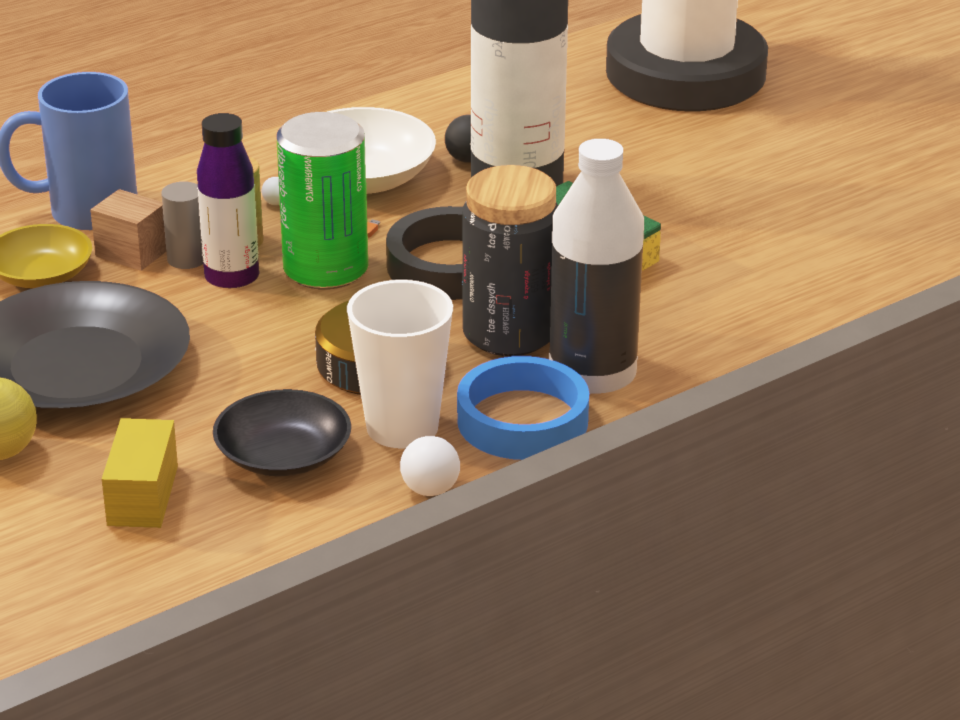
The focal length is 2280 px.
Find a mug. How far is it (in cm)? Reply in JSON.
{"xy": [78, 144], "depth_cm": 176.9}
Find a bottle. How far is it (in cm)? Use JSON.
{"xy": [227, 204], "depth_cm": 170.0}
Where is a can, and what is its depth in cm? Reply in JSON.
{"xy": [323, 199], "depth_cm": 169.1}
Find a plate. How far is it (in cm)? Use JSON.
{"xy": [88, 341], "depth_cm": 167.1}
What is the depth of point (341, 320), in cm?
163.9
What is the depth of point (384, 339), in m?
1.508
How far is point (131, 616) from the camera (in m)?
1.420
